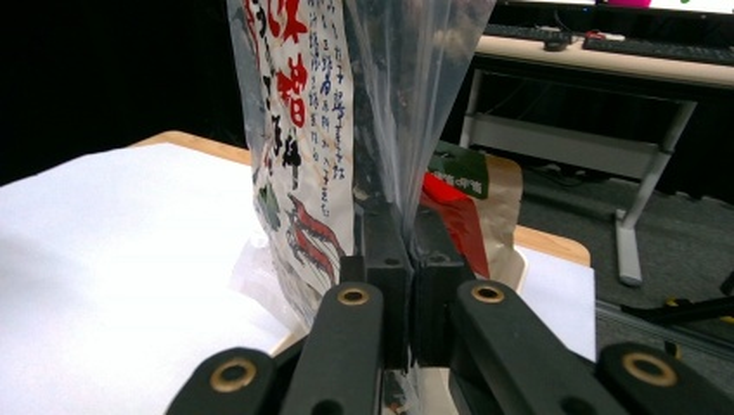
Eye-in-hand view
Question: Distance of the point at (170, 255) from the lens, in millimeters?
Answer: 436 mm

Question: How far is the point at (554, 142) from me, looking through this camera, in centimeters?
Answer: 163.1 cm

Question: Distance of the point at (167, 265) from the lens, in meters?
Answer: 0.421 m

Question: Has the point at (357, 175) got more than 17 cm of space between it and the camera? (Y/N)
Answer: N

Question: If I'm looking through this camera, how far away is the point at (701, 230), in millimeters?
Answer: 1686 mm

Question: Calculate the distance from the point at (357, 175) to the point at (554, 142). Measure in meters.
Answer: 1.745 m

